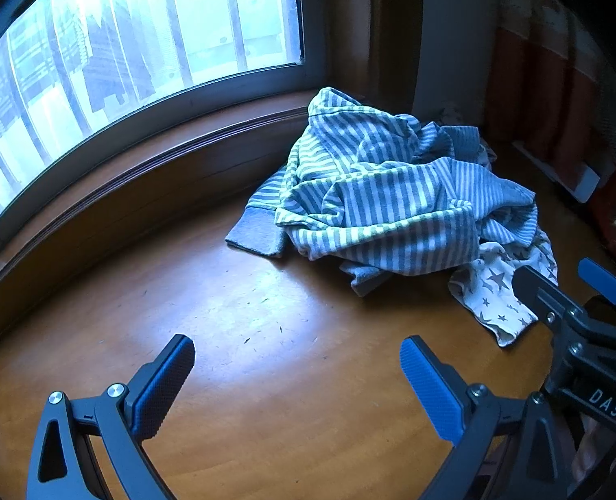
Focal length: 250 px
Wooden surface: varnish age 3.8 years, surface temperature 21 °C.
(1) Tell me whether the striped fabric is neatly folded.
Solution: No, it's crumpled.
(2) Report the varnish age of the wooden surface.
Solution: 3.8 years
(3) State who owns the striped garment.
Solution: The photo doesn't show who owns the garment, so I can't tell.
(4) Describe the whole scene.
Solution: A crumpled blue-and-white striped garment lies on a shiny wooden surface beside a bright window, with a white star-patterned cloth next to it. Dark gripper fingers with blue pads reach in from the bottom of the view, and reddish fabric hangs in the dim corner at the upper right.
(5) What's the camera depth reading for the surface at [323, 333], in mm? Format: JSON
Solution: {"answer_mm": 208}
